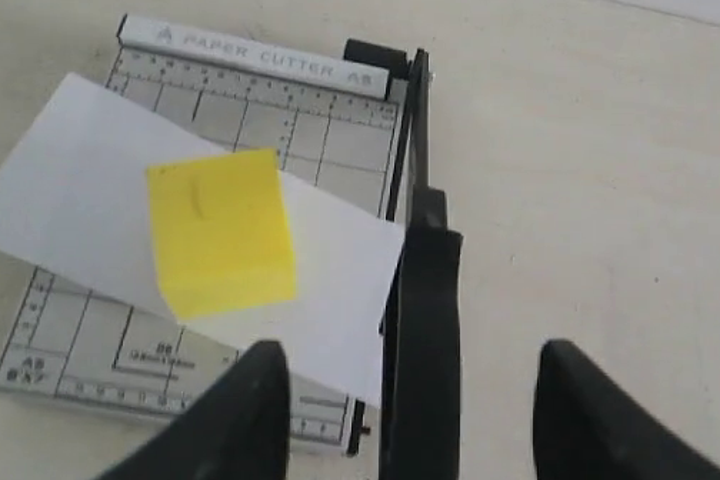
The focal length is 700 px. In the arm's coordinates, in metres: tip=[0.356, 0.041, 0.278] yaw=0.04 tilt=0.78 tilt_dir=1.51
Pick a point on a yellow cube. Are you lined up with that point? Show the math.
Yellow cube: at (223, 249)
Spot straight below the gripper: (388, 426)
Offset right in the image ≈ -0.066 m
Offset up in the image ≈ 0.091 m
Image right, in the arm's axes = (cos(yaw), sin(yaw)) = (cos(0.04), sin(0.04)) = (0.999, 0.040)
Image up, in the arm's axes = (-sin(yaw), cos(yaw)) = (-0.040, 0.999)
Move = offset right * image right + offset up * image up = -0.066 * (0.999, 0.040) + 0.091 * (-0.040, 0.999) = (-0.070, 0.088) m
Goal = tip + move = (0.356, 0.041) + (-0.070, 0.088) = (0.286, 0.129) m
Distance to move = sqrt((-0.070)^2 + 0.088^2) = 0.112 m
Lined up (within 0.02 m)? 0.112 >= 0.02, so no
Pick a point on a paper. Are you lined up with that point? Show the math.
Paper: at (65, 206)
Spot straight below the gripper: (388, 426)
Offset right in the image ≈ -0.161 m
Offset up in the image ≈ 0.132 m
Image right, in the arm's axes = (cos(yaw), sin(yaw)) = (cos(0.04), sin(0.04)) = (0.999, 0.040)
Image up, in the arm's axes = (-sin(yaw), cos(yaw)) = (-0.040, 0.999)
Move = offset right * image right + offset up * image up = -0.161 * (0.999, 0.040) + 0.132 * (-0.040, 0.999) = (-0.166, 0.125) m
Goal = tip + move = (0.356, 0.041) + (-0.166, 0.125) = (0.190, 0.166) m
Distance to move = sqrt((-0.166)^2 + 0.125^2) = 0.208 m
Lined up (within 0.02 m)? 0.208 >= 0.02, so no
